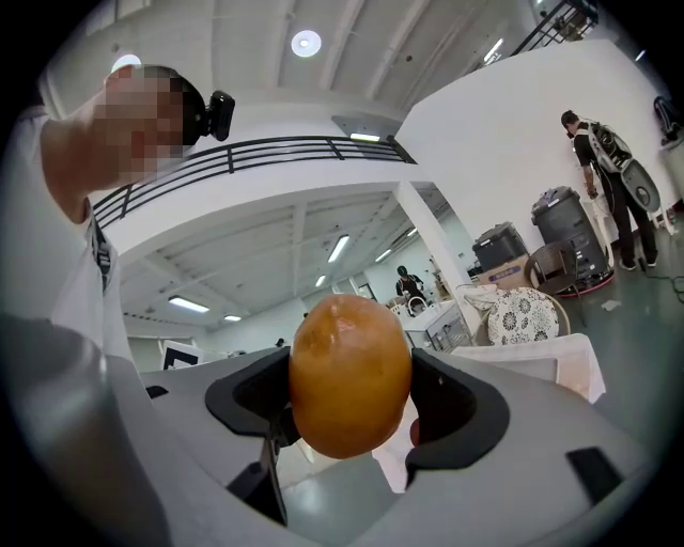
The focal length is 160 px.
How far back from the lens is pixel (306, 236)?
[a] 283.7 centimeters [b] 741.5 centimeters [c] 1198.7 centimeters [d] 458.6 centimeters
a
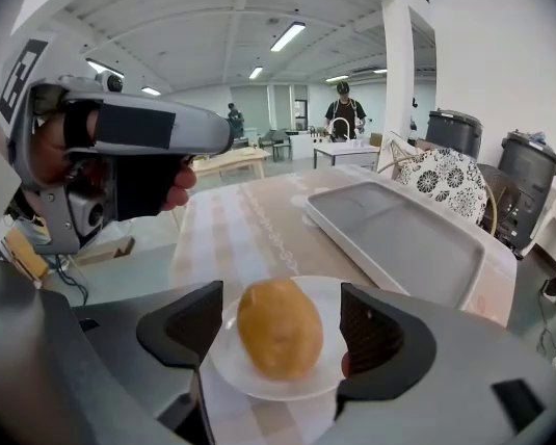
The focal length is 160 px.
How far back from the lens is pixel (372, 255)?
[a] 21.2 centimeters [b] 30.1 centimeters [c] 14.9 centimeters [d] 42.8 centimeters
a
